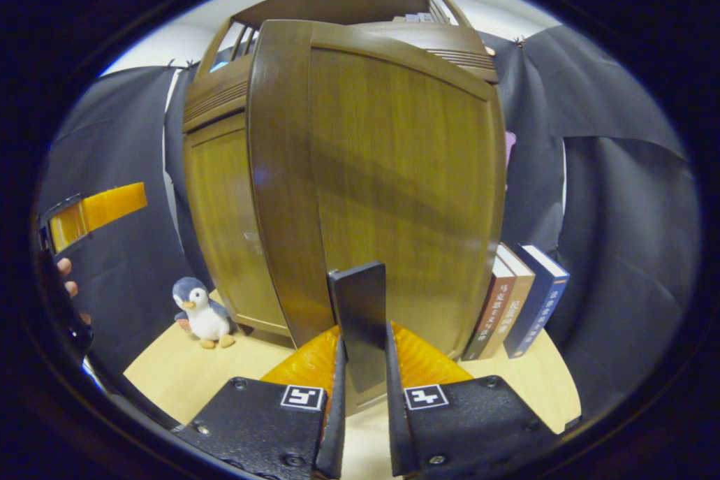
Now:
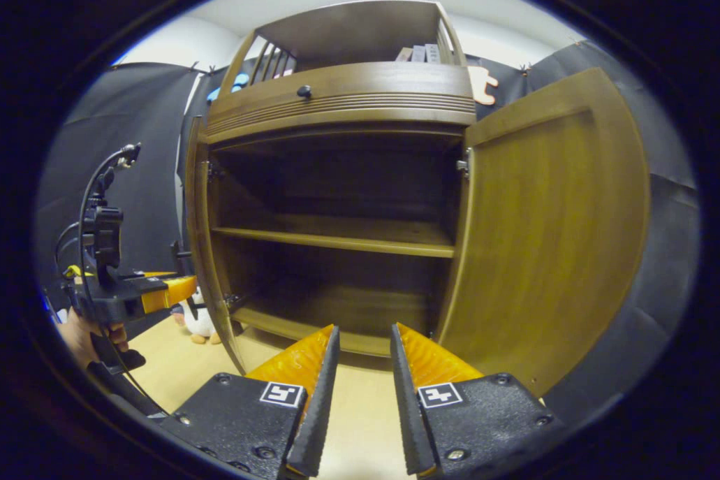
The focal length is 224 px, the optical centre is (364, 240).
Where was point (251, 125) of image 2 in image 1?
[231, 101]
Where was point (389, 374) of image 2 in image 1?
hidden
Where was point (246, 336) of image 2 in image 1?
[254, 338]
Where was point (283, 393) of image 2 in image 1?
on the gripper
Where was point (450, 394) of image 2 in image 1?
on the gripper
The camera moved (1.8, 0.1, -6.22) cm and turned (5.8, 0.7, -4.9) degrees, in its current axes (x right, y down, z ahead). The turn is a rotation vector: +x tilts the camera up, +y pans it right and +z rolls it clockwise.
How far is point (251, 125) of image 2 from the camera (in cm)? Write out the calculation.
In image 1: (231, 101)
Lens distortion: too large to triangulate
Estimated depth ≈ 32.8 cm
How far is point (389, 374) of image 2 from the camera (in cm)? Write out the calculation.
In image 1: hidden, so can't triangulate
Estimated depth ≈ 48.2 cm
